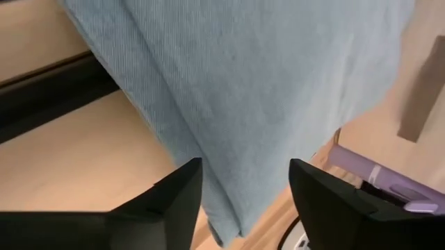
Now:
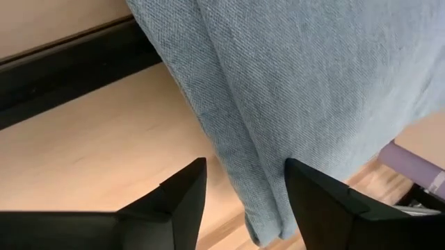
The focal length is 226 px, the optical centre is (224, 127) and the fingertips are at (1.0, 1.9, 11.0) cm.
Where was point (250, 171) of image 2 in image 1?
[205, 177]
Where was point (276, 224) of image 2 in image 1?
[234, 223]
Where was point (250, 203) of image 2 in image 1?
[208, 204]
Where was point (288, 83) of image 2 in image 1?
[226, 101]
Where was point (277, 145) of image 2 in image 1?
[223, 152]
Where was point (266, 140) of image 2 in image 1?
[214, 148]
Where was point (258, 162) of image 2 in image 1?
[210, 167]
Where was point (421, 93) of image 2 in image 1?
[341, 100]
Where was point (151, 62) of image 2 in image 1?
[109, 90]
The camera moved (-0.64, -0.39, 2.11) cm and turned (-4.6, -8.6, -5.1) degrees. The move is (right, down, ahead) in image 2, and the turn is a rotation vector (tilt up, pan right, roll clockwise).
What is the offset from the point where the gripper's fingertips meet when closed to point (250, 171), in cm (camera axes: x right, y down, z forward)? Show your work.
Match in image 1: (205, 177)
Lens distortion: small
Without the rotation = (205, 177) rotated by (4.6, 8.6, 5.1) degrees = (235, 158)
Parallax in x = 235 - 250 = -15 px
Pixels from centre = 235 - 224 = 11 px
Depth = (focal length * move right - pixels from centre * move ahead) / parallax = (226 * (-0.64) - 11 * 2.11) / (-15) = (-144.64 - 23.21) / (-15) = -167.85 / (-15) = 11.2 cm
Right of the camera = (x - centre x) * depth / focal length = (250 - 224) * 11.2 / 226 = 1.3 cm
Down from the camera = (y - centre y) * depth / focal length = (171 - 127) * 11.2 / 226 = 2.2 cm
Offset = (right, down, depth) - fingertips = (1.3, 2.2, 11.2) - (1.0, 1.9, 11.0) = (0.3, 0.3, 0.2) cm
Is that point where the fingertips would close? yes
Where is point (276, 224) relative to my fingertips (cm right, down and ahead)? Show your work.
Match in image 1: (234, 223)
Lens distortion: small
Without the rotation = (234, 223) rotated by (4.6, 8.6, 5.1) degrees = (260, 205)
Parallax in y = 205 - 224 = -19 px
Pixels from centre = 205 - 127 = 78 px
Depth = (focal length * move down - pixels from centre * move ahead) / parallax = (226 * (-0.39) - 78 * 2.11) / (-19) = (-88.14 - 164.58) / (-19) = -252.72 / (-19) = 13.3 cm
Right of the camera = (x - centre x) * depth / focal length = (276 - 224) * 13.3 / 226 = 3.1 cm
Down from the camera = (y - centre y) * depth / focal length = (224 - 127) * 13.3 / 226 = 5.7 cm
Offset = (right, down, depth) - fingertips = (3.1, 5.7, 13.3) - (1.0, 1.9, 11.0) = (2.1, 3.8, 2.3) cm
Is that point where the fingertips would close? no
